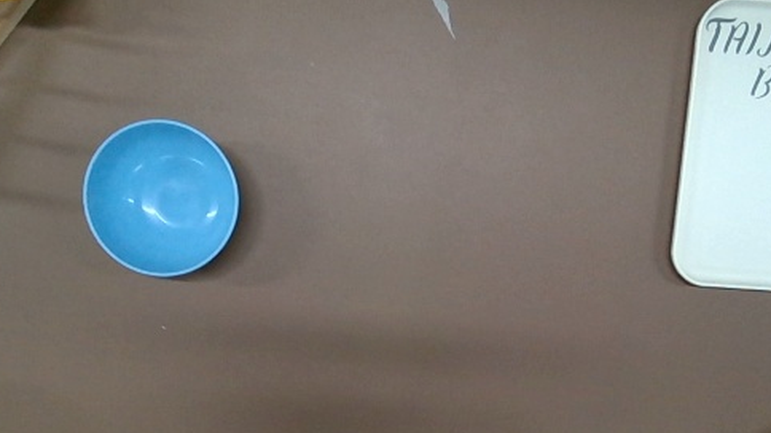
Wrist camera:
the blue bowl at (x=158, y=185) breadth: 13.1 centimetres
camera range to the blue bowl at (x=158, y=185): 56.5 centimetres
